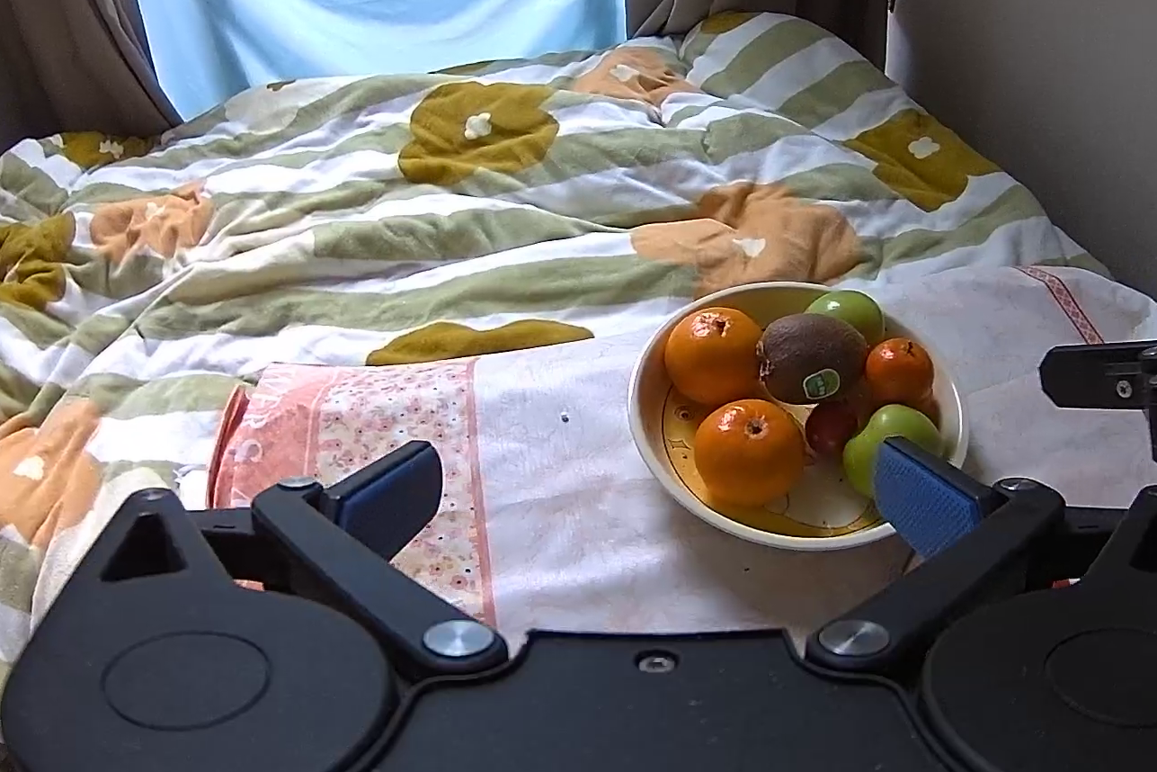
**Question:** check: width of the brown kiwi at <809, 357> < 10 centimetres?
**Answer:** Yes

